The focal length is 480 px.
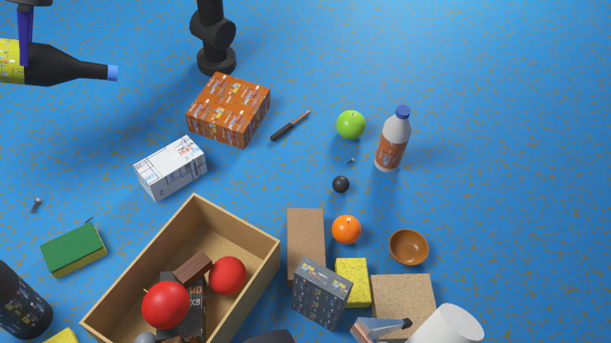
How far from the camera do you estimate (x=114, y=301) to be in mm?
848

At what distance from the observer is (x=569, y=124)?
1.267 meters

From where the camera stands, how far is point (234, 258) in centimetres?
92.4

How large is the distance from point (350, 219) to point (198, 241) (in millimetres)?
323

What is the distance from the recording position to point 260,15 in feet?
4.796

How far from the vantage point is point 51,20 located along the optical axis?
1.397m

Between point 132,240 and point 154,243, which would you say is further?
point 132,240

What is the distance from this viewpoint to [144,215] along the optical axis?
1.043m

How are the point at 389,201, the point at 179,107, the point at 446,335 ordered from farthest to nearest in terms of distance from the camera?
the point at 179,107
the point at 389,201
the point at 446,335

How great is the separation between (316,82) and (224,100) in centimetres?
27.7

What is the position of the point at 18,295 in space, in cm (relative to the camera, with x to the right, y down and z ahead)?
(-46.8, 20.3, 78.6)

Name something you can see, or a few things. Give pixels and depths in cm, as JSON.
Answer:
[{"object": "screwdriver", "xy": [287, 128], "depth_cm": 118.8}, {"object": "ball", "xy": [340, 184], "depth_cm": 107.4}, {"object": "bowl", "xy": [408, 247], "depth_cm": 102.8}, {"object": "block", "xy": [193, 269], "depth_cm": 87.6}]

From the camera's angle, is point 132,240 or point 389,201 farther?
point 389,201

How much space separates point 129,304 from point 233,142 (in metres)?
0.434

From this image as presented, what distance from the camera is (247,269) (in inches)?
38.59

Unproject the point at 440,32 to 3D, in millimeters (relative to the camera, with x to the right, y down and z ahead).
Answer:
(408, -422, 1461)

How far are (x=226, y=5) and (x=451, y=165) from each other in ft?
2.750

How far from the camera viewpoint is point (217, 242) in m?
1.012
